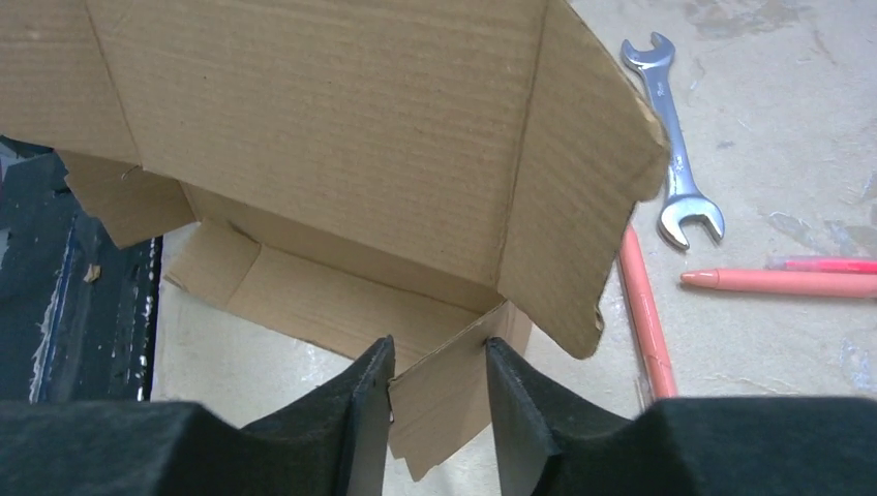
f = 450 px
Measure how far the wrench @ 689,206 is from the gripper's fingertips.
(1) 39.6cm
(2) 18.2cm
(2)
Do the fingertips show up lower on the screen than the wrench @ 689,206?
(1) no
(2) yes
(2)
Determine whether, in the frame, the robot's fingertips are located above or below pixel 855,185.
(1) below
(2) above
(1)
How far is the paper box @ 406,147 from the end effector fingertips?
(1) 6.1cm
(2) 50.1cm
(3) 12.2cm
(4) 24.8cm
(1)
